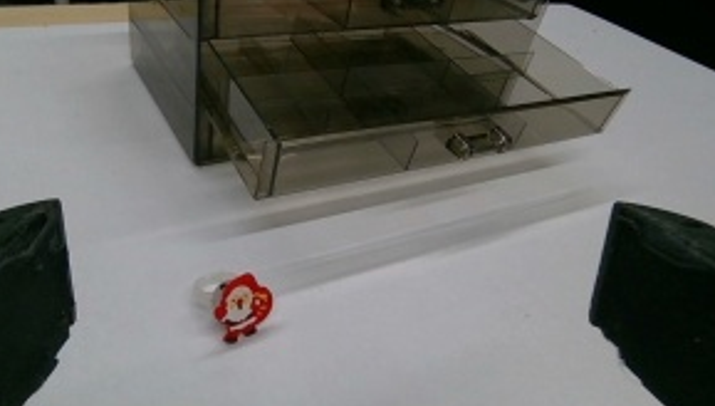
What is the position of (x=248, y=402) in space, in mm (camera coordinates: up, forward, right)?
(-70, 184, -38)

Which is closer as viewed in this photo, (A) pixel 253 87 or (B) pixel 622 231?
(B) pixel 622 231

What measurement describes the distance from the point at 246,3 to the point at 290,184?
0.287 ft

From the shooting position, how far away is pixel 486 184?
327 mm

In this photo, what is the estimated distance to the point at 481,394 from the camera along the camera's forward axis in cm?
20.9

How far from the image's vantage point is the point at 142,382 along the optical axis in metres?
0.18

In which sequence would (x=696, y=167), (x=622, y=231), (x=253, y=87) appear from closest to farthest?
(x=622, y=231) < (x=253, y=87) < (x=696, y=167)

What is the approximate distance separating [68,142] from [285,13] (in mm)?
138

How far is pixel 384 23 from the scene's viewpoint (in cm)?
29.1

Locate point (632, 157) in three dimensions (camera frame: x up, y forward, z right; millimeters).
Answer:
(31, 397, 189)

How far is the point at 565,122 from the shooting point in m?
0.30

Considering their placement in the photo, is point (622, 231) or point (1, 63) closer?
point (622, 231)

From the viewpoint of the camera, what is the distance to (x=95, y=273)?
0.697ft

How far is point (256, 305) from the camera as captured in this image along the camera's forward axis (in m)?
0.20

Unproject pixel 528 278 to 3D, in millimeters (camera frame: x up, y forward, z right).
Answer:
(-37, 269, 81)

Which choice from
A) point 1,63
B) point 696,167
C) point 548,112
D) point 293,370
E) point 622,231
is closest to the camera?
point 622,231

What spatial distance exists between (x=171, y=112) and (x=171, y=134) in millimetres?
13

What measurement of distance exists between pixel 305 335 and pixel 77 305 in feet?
0.30

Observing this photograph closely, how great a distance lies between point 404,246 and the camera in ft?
0.88

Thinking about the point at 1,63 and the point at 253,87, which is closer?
the point at 253,87

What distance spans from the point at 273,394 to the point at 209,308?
0.05 m

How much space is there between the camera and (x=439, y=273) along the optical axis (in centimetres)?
25.8

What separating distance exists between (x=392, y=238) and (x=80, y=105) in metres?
0.20
